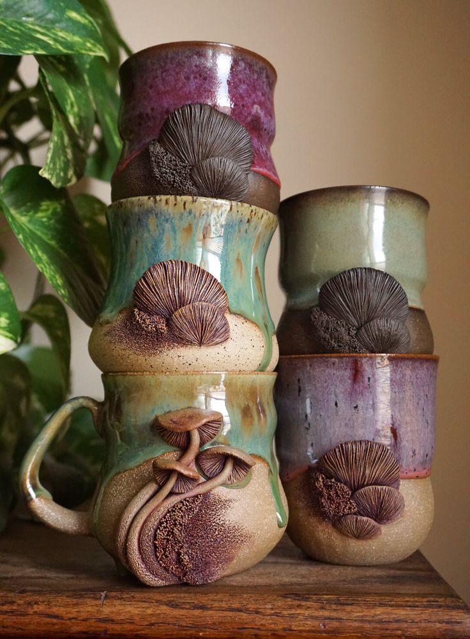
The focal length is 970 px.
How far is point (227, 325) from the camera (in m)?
0.469
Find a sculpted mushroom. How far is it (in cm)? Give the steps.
Pixel: (225, 464)
Edge pixels: (197, 459), (252, 467)
Size in pixels = √((252 − 197)² + (467 − 459)²) = 56 px
Actual size ≈ 2.6 cm
Distance = focal length × actual size / size in pixels = 970 × 2.6 / 56 = 45.0 cm
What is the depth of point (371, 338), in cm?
50.0
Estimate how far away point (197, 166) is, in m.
0.475
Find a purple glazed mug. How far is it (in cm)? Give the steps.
Pixel: (357, 454)
Edge pixels: (354, 356), (361, 563)
Size in pixels = √((361 − 354)² + (563 − 356)²) = 207 px
Actual size ≈ 10.7 cm
Distance = focal length × actual size / size in pixels = 970 × 10.7 / 207 = 50.1 cm
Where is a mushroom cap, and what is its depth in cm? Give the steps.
Pixel: (177, 288)
Edge pixels: (133, 289), (223, 286)
Size in pixels = √((223 − 133)² + (289 − 286)²) = 90 px
Actual size ≈ 4.3 cm
Distance = focal length × actual size / size in pixels = 970 × 4.3 / 90 = 46.3 cm
